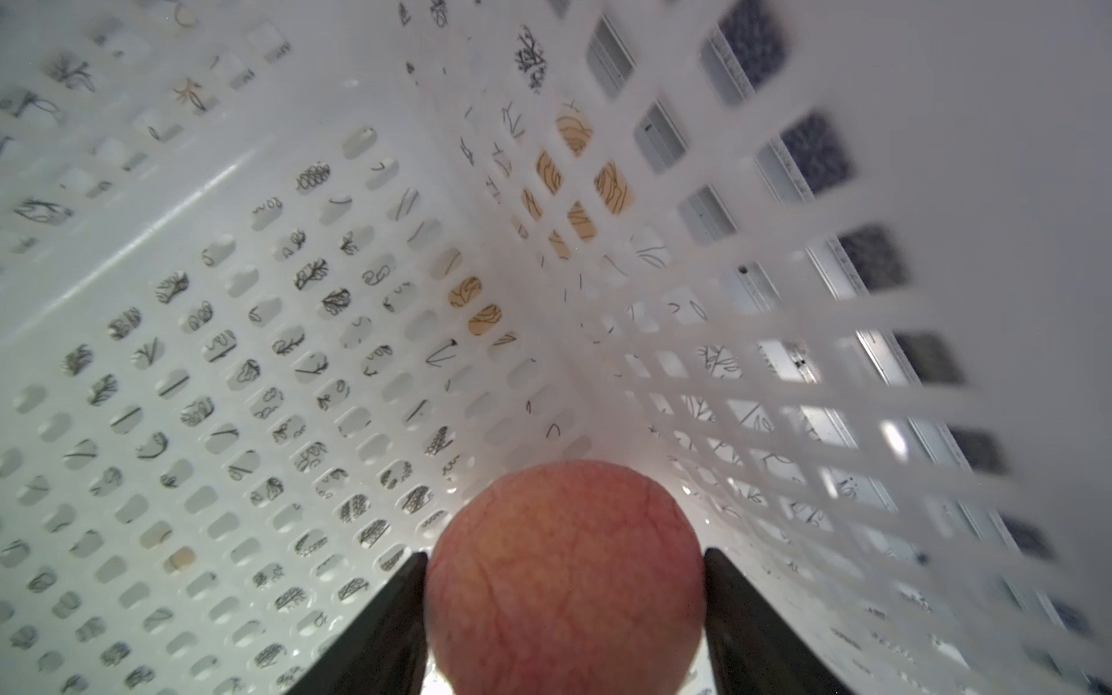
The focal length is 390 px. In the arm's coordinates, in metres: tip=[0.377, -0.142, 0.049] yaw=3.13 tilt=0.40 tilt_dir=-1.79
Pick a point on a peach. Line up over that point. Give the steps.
Peach: pixel (566, 589)
Going straight down, the gripper lands at: (563, 572)
Offset right in the picture ≈ -0.001 m
Offset up in the picture ≈ 0.009 m (as if seen from straight overhead; perspective puts the point's pixel below the landing spot)
Picture right, in the arm's axes = (cos(yaw), sin(yaw)) = (cos(3.13), sin(3.13)) = (-1.000, 0.012)
Picture up, in the arm's axes = (-sin(yaw), cos(yaw)) = (-0.012, -1.000)
Move = offset right × picture right + offset up × picture up = -0.001 × (-1.000, 0.012) + 0.009 × (-0.012, -1.000) = (0.001, -0.009) m
Target = tip + move = (0.377, -0.142) + (0.001, -0.009) = (0.378, -0.151) m
Length of the move = √(0.001² + (-0.009)²) = 0.009 m
Lined up before the move (within 0.02 m)? 0.009 < 0.02, so yes
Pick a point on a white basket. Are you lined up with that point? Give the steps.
White basket: pixel (241, 302)
Going straight down, the gripper lands at: (563, 572)
Offset right in the picture ≈ -0.090 m
Offset up in the picture ≈ 0.062 m
Picture right, in the arm's axes = (cos(yaw), sin(yaw)) = (cos(3.13), sin(3.13)) = (-1.000, 0.012)
Picture up, in the arm's axes = (-sin(yaw), cos(yaw)) = (-0.012, -1.000)
Move = offset right × picture right + offset up × picture up = -0.090 × (-1.000, 0.012) + 0.062 × (-0.012, -1.000) = (0.089, -0.063) m
Target = tip + move = (0.377, -0.142) + (0.089, -0.063) = (0.466, -0.205) m
Length of the move = √(0.089² + (-0.063)²) = 0.109 m
Lined up (within 0.02 m)? 0.109 ≥ 0.02, so no
